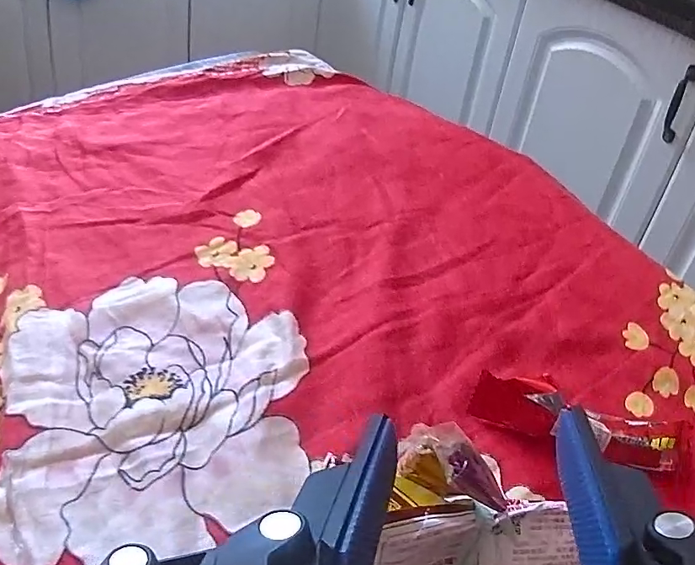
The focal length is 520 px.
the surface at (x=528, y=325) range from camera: 26.5 cm
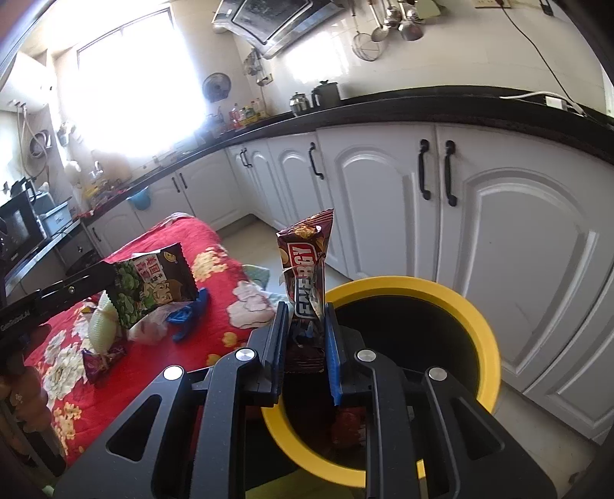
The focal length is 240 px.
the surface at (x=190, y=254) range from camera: 41.6 cm
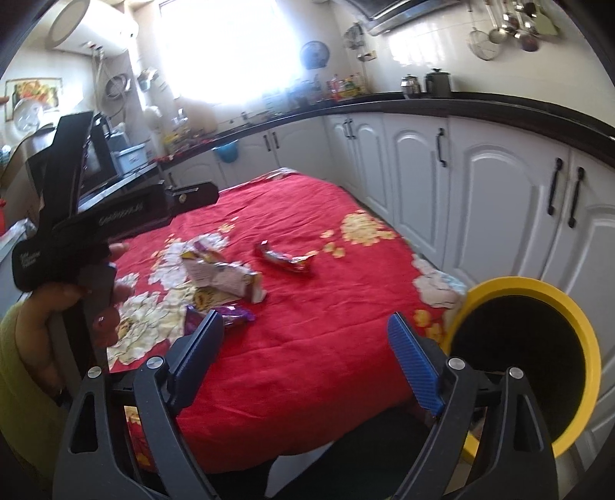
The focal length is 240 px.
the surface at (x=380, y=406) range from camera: 18.7 cm
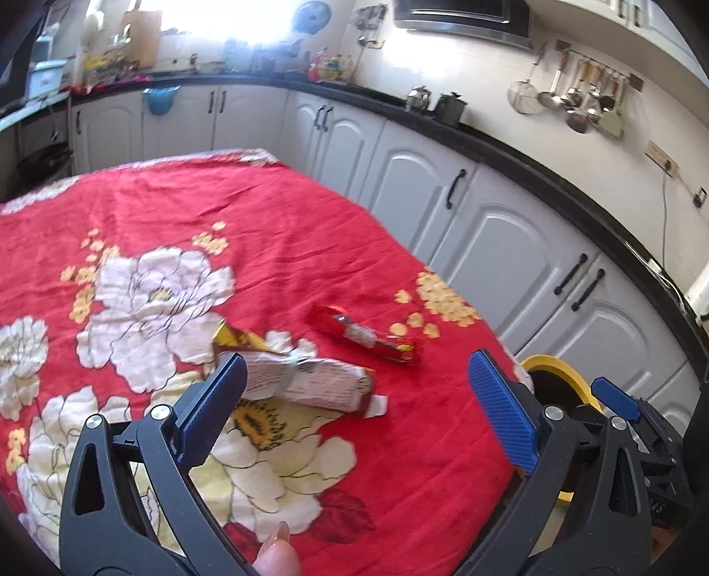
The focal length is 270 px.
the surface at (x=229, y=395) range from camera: 9.0 cm
